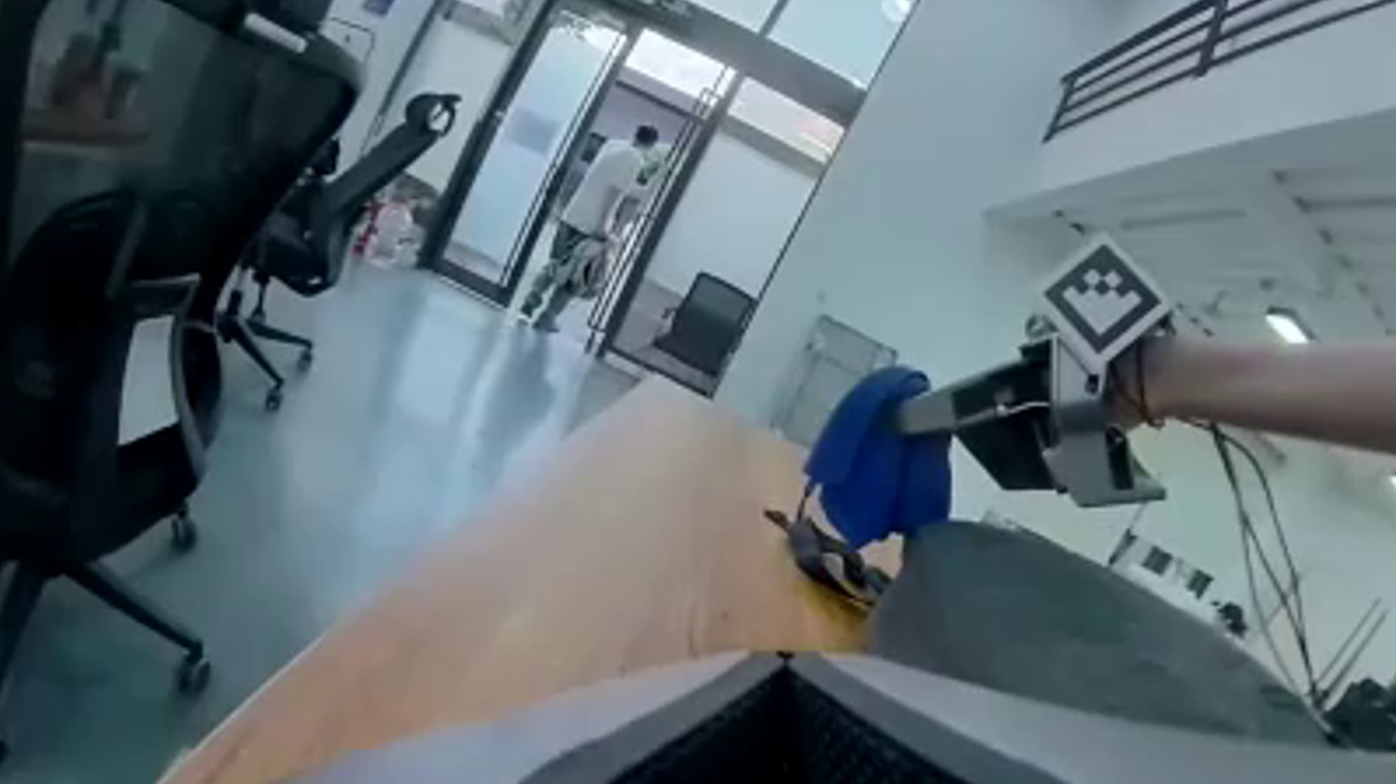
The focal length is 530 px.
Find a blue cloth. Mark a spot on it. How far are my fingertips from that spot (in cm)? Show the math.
Where the fingertips would meet: at (812, 632), depth ≈ 11.0 cm
Blue cloth: at (883, 481), depth ≈ 37.3 cm
Ahead = object depth - fingertip depth = 37.3 - 11.0 = 26.3 cm
Right of the fingertips ≈ 6.9 cm
Down from the fingertips ≈ 1.2 cm
Straight-line distance = sqrt(ahead^2 + right^2 + down^2) = sqrt(26.3^2 + 6.9^2 + 1.2^2) = 27.2 cm
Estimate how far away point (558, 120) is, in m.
3.715
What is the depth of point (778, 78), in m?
3.755
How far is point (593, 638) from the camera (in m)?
0.266
